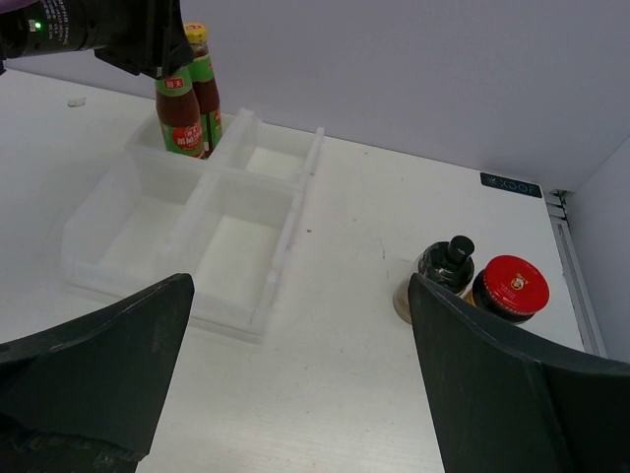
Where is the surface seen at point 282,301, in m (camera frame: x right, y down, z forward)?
(-0.042, 0.074, 0.489)

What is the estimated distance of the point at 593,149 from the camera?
24.64 inches

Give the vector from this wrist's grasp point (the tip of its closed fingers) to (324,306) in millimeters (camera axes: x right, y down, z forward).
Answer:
(18, 66, 342)

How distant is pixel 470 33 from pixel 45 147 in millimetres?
648

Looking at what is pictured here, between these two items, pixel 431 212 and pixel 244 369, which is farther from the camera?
pixel 431 212

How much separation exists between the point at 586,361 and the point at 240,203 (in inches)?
19.14

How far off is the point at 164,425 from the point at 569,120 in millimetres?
697

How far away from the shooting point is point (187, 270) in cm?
45.8

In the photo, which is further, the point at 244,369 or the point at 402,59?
the point at 402,59

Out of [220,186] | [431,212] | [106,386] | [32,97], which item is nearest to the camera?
[106,386]

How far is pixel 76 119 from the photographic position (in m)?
0.634

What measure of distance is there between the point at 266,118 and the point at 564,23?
45.6 cm

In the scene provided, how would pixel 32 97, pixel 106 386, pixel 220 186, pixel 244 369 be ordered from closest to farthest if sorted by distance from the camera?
pixel 106 386
pixel 244 369
pixel 220 186
pixel 32 97

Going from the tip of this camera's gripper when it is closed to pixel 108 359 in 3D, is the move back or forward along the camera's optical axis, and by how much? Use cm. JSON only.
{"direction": "back", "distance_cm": 5.8}

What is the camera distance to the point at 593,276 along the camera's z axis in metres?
0.600

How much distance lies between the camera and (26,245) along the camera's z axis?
19.18 inches

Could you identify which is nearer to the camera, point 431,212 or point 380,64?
point 380,64

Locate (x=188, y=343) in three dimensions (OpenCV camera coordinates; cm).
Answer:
(-14.6, 11.6, 44.2)

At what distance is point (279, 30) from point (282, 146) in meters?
0.172

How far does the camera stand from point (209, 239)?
0.518 meters

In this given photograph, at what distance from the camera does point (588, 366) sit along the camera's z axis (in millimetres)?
67

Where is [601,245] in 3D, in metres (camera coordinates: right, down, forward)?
(0.452, 0.006, 0.601)

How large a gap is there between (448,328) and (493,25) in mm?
547

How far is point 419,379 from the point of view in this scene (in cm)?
45.1

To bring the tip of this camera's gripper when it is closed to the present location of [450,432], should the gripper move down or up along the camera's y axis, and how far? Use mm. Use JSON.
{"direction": "down", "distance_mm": 36}

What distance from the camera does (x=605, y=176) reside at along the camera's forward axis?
2.061ft

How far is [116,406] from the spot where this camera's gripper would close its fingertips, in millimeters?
73
